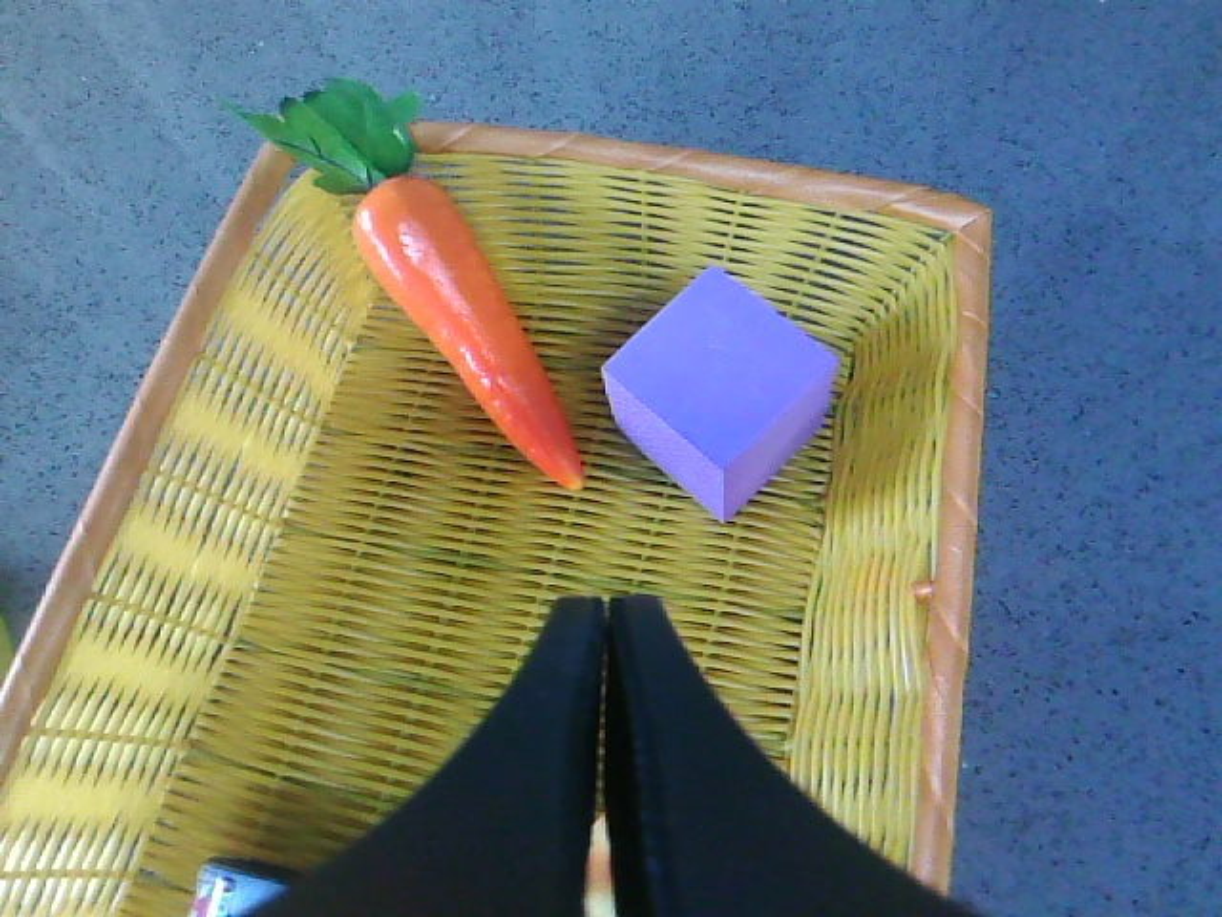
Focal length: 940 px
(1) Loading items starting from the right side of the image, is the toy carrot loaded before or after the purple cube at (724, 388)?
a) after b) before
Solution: a)
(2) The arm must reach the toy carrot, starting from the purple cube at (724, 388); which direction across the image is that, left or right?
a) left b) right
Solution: a)
